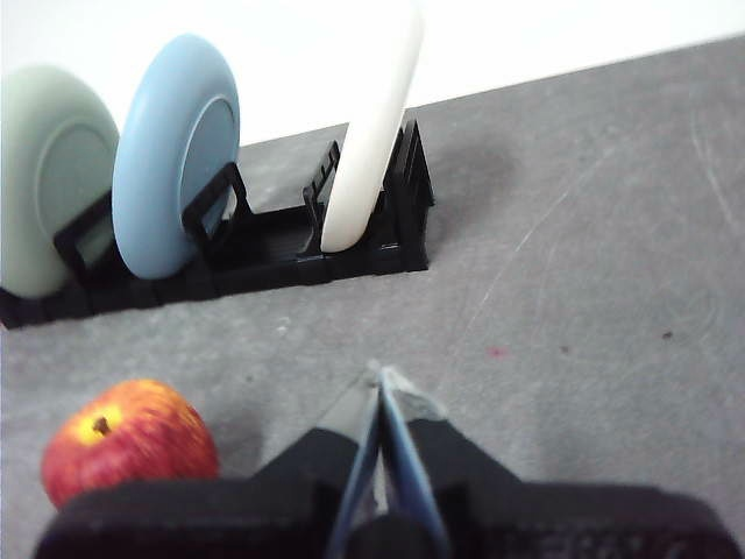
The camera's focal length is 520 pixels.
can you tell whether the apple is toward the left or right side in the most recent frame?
left
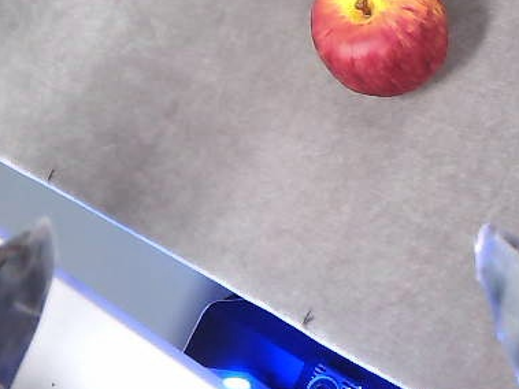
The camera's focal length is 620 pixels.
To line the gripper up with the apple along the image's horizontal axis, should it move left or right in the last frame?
right
